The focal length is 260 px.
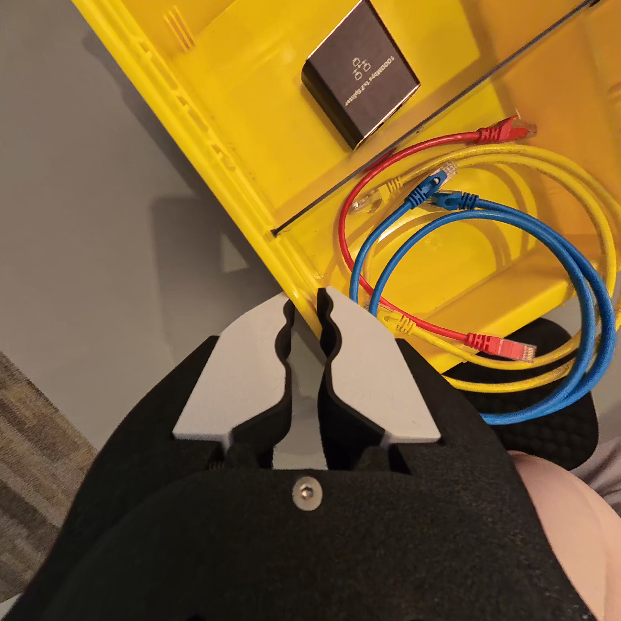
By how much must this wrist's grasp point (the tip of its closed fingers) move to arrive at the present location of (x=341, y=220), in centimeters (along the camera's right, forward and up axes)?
(2.4, 5.1, 5.8)

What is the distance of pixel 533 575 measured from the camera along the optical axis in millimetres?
43

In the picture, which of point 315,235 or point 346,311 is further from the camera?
point 315,235

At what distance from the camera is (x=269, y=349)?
0.089 meters

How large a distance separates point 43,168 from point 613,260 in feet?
1.285

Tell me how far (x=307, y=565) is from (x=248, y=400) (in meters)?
0.038

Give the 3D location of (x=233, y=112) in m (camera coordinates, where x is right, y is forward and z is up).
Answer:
(-0.053, 0.180, 0.136)

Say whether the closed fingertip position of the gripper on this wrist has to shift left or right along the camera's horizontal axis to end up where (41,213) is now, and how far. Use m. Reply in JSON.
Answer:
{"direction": "left", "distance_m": 0.202}

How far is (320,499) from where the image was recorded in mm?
49

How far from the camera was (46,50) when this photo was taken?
0.170m

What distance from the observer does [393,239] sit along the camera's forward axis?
0.207m

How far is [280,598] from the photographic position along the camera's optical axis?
38 millimetres

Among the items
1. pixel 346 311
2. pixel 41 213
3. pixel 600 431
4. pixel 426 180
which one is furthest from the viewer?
pixel 600 431

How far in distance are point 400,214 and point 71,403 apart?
1.084 ft

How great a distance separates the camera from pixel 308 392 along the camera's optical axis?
0.819 ft

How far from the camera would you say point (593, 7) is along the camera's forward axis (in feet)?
0.435

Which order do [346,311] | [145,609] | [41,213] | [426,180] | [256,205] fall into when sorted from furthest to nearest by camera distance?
[41,213] > [426,180] > [256,205] > [346,311] > [145,609]

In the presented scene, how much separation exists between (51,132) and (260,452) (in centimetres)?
25.9

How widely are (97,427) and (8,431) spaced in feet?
4.758

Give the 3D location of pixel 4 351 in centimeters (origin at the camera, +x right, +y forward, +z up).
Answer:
(-26.6, 22.7, -3.6)

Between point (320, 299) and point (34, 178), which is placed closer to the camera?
point (320, 299)

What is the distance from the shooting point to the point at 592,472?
32.2 cm

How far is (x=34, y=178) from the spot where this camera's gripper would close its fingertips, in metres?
0.223

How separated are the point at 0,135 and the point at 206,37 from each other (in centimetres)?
15.9

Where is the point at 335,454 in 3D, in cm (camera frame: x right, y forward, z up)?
(2.5, 26.2, -14.5)

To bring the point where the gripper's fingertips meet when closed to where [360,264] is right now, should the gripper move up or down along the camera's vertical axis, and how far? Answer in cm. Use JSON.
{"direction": "up", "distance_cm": 2.3}

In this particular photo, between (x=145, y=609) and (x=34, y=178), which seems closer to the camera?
(x=145, y=609)
